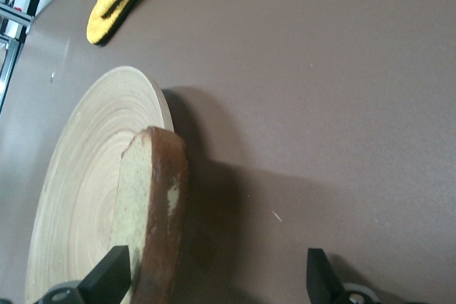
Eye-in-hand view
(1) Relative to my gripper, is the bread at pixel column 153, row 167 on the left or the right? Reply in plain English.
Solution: With respect to the fingers, the bread at pixel column 153, row 167 is located on the left.
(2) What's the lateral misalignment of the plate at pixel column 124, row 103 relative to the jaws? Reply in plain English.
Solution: The TCP must translate sideways to align with the plate at pixel column 124, row 103, by 10.7 centimeters left.
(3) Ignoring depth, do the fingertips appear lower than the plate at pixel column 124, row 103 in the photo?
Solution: Yes.
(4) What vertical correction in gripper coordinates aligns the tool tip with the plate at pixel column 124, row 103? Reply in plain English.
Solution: In the tool frame, the vertical correction needed to align with the plate at pixel column 124, row 103 is 8.9 centimeters up.
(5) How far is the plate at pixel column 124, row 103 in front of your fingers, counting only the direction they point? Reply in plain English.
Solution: The forward distance from the fingertips along the gripper's axis to the plate at pixel column 124, row 103 is 15.4 centimeters.
